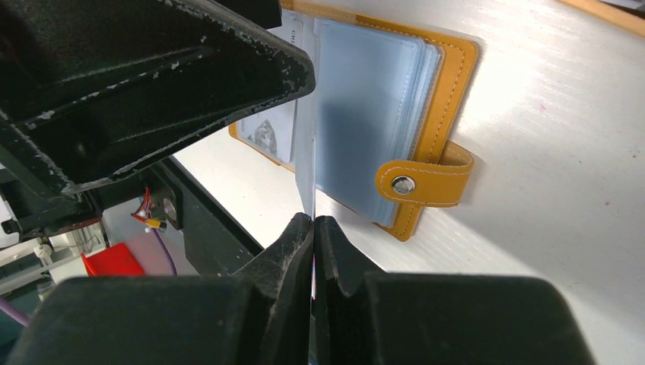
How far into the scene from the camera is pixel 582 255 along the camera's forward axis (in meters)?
0.13

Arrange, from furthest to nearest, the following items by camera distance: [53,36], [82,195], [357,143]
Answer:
[82,195] → [357,143] → [53,36]

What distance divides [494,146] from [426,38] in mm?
53

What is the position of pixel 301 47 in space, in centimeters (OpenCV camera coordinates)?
(-1.0, -7.1, 17.5)

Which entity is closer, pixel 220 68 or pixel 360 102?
pixel 220 68

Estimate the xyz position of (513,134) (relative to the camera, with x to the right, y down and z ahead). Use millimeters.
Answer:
(75, -18, 127)

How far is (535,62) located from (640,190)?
0.179 feet

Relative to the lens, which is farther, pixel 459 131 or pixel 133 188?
pixel 133 188

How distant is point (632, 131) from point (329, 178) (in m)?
0.13

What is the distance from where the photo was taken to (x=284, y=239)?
0.11 meters

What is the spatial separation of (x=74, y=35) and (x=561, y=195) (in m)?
0.17

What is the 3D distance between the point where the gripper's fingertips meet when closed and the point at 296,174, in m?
0.07

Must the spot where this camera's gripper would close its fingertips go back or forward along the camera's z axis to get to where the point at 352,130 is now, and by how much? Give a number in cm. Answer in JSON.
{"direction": "forward", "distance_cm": 2.0}

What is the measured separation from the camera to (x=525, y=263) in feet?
0.47

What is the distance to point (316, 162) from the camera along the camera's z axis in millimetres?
197

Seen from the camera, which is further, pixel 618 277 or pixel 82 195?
pixel 82 195

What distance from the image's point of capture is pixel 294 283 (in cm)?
7.5

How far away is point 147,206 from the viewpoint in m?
0.45

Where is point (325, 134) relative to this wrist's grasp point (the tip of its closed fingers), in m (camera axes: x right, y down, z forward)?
(0.006, -0.044, 0.034)

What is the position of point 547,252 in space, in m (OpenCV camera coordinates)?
(0.094, 0.029, 0.134)

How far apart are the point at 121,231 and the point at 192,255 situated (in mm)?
390

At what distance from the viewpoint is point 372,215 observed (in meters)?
0.18

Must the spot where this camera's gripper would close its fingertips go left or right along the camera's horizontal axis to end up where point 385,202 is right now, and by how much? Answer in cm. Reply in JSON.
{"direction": "right", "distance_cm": 3.6}

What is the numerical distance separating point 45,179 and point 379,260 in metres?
0.17

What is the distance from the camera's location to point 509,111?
125 mm

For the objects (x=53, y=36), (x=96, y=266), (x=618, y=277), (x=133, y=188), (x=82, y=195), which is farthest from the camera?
(x=96, y=266)

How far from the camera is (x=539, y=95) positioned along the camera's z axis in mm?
117
